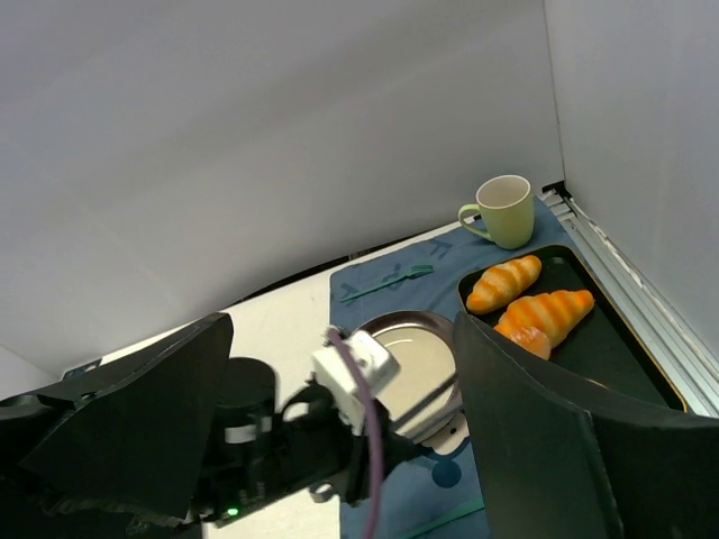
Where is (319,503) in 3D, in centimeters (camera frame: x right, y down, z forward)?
(-5.2, 29.4, 56.4)

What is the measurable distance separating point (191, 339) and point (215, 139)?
672 millimetres

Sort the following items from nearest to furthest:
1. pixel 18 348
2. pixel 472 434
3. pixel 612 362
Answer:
pixel 472 434 → pixel 612 362 → pixel 18 348

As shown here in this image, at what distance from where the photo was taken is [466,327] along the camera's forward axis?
137mm

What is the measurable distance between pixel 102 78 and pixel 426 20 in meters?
0.475

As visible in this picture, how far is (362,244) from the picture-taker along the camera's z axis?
88.9cm

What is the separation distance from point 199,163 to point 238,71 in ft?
0.569

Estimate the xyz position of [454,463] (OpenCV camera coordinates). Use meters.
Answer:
(0.114, 0.225, 0.527)

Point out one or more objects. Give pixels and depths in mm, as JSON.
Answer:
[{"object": "light green mug", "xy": [502, 211], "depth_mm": 670}]

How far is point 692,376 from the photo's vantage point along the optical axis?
0.511m

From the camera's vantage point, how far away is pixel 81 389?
81mm

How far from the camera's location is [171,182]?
75.9 centimetres

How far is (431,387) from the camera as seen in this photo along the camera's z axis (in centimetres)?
60.0

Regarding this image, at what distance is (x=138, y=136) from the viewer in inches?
27.56

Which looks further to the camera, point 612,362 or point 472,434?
point 612,362

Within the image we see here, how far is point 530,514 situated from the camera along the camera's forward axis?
87 millimetres

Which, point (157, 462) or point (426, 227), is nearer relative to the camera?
point (157, 462)

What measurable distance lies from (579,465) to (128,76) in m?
0.755
